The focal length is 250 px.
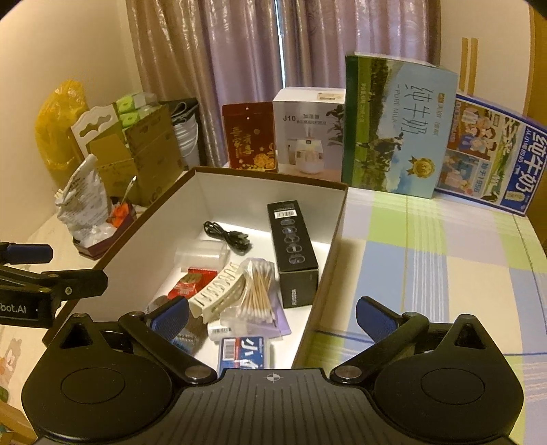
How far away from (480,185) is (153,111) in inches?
50.33

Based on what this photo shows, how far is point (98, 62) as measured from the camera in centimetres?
106.2

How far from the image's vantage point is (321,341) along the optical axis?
0.294 m

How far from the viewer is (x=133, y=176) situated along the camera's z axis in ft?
3.166

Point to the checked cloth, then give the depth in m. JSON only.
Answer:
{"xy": [444, 291], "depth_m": 0.315}

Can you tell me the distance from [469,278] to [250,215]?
382 millimetres

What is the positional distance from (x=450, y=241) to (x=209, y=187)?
0.434 metres

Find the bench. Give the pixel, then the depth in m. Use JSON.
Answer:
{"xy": [427, 260], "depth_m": 0.360}

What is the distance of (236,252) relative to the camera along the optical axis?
1.341 feet

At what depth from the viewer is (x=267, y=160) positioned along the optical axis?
1.795 ft

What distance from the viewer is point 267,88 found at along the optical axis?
128.0cm

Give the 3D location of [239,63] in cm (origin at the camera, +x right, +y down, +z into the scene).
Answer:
(-19.2, -98.8, 121.2)

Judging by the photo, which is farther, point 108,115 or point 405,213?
point 108,115

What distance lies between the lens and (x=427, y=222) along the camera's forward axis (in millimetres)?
421

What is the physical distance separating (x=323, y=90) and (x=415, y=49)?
98.2 cm

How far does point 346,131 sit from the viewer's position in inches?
17.02

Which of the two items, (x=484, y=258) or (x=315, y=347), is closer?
(x=315, y=347)

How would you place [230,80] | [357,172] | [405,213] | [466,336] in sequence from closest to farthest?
1. [466,336]
2. [405,213]
3. [357,172]
4. [230,80]

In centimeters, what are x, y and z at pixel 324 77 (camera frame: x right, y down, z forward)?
(26.6, -82.9, 112.9)
